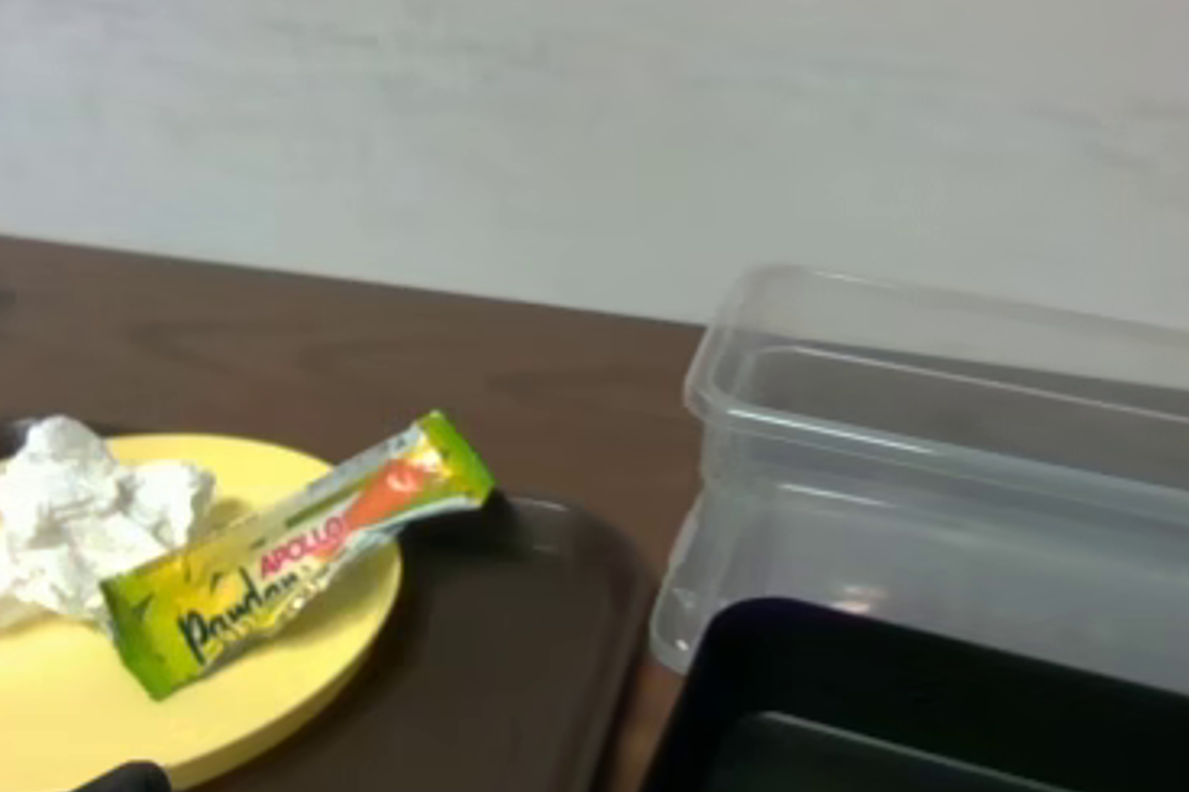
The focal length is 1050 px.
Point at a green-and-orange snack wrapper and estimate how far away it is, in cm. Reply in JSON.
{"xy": [211, 599], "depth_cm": 34.0}
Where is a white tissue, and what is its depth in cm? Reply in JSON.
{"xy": [95, 515], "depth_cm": 34.3}
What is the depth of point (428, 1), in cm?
55.4
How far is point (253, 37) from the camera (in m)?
0.571
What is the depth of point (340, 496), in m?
0.373
